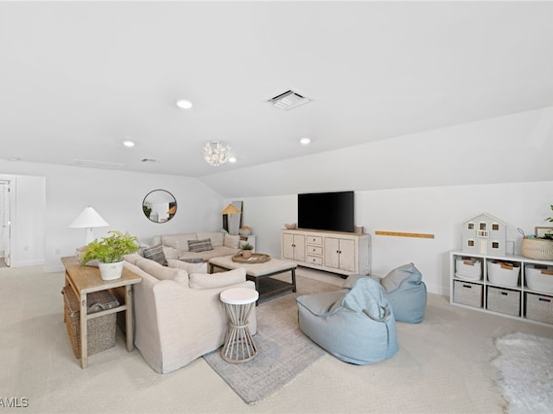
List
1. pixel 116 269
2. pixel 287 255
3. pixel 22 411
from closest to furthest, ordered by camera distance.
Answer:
pixel 22 411 → pixel 116 269 → pixel 287 255

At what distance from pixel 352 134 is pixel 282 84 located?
1673 mm

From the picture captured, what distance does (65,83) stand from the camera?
2.07 m

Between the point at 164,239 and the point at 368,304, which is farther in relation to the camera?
the point at 164,239

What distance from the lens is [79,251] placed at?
337cm

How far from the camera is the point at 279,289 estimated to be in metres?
4.16

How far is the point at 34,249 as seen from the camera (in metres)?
6.45

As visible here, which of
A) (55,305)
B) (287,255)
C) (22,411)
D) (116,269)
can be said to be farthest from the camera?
(287,255)

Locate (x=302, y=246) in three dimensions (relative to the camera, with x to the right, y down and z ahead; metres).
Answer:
(0.55, 0.85, 5.64)

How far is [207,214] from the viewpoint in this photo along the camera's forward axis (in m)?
7.87

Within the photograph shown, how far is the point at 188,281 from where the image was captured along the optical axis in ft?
8.29

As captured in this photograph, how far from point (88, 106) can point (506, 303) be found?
5305 mm

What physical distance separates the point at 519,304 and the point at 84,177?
7.98 m

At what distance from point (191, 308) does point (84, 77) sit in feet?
6.81

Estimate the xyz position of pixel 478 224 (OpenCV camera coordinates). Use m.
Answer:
(2.86, 0.24, 3.77)

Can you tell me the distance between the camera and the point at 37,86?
2.12 m

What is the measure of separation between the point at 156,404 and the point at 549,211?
477cm

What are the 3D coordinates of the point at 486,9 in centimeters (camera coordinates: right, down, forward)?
(105, -99, 134)

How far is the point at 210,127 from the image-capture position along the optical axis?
3224 mm

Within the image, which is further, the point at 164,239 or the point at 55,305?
the point at 164,239

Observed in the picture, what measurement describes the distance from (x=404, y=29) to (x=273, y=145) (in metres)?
2.68

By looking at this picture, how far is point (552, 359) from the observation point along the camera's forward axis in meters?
2.42
